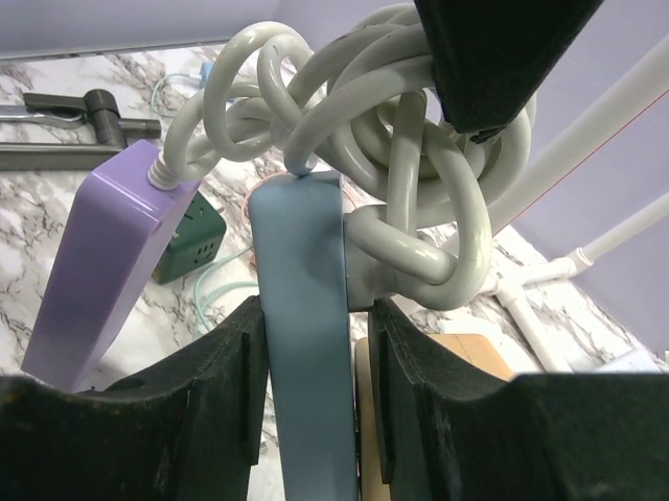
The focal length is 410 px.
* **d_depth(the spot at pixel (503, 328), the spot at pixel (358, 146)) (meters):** 0.41
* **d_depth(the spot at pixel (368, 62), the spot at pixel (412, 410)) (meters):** 0.03
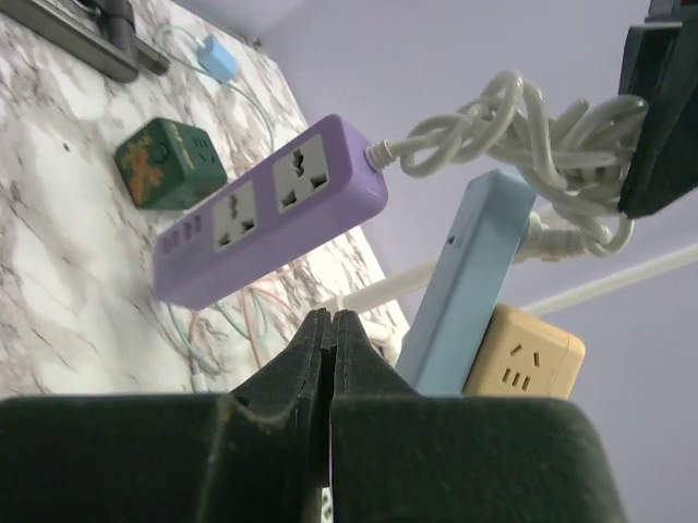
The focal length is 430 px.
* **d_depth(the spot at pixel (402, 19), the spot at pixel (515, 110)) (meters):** 0.56
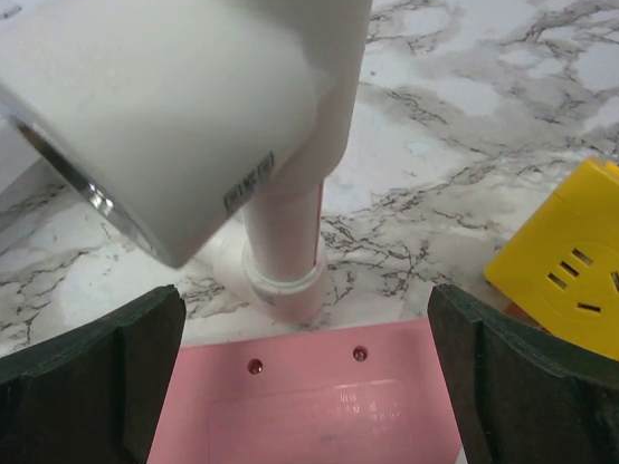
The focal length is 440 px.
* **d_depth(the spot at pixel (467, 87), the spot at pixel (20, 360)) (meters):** 0.19
